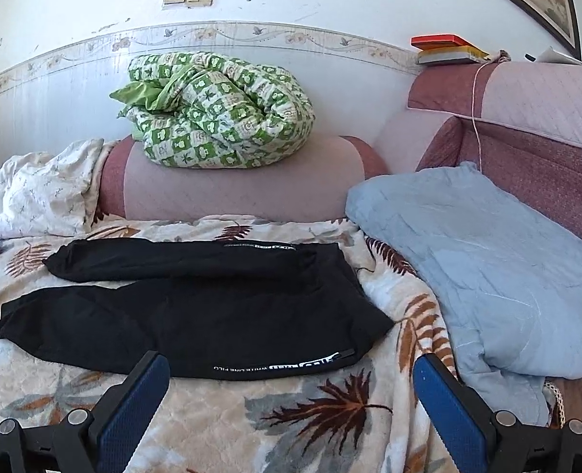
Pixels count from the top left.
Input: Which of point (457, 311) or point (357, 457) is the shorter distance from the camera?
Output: point (357, 457)
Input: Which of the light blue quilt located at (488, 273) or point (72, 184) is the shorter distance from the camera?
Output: light blue quilt located at (488, 273)
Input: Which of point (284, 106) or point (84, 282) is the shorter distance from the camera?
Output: point (84, 282)
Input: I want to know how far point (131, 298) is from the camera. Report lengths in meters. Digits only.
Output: 0.360
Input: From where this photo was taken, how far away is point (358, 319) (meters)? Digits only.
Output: 0.346
